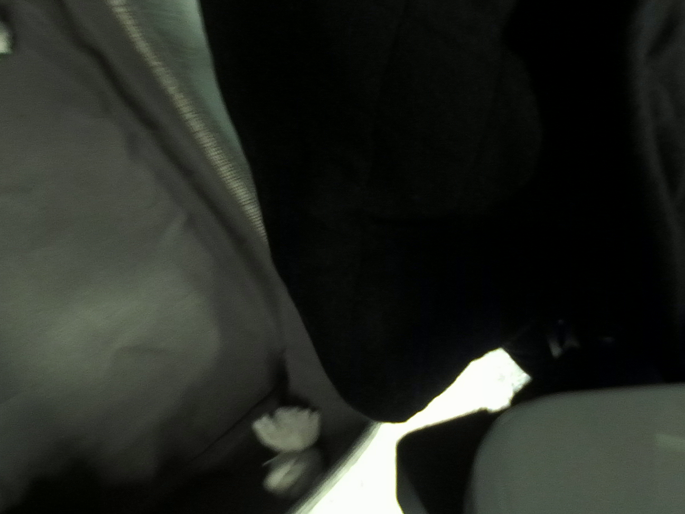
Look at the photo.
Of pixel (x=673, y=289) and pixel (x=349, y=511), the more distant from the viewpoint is pixel (x=349, y=511).
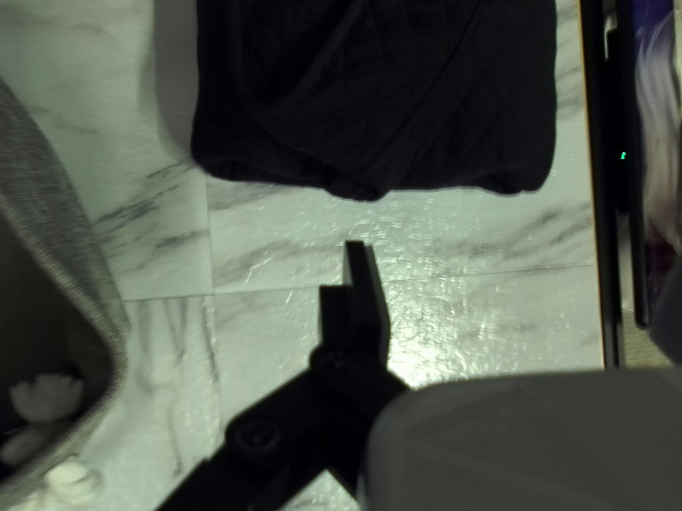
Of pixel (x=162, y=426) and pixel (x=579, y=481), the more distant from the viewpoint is pixel (x=162, y=426).
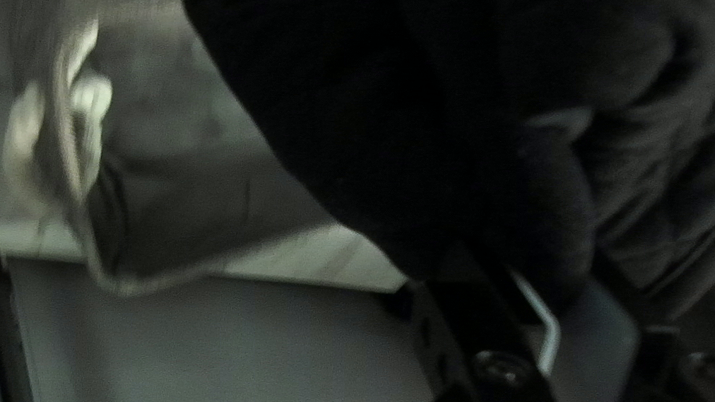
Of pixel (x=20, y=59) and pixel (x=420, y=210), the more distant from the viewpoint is pixel (x=20, y=59).
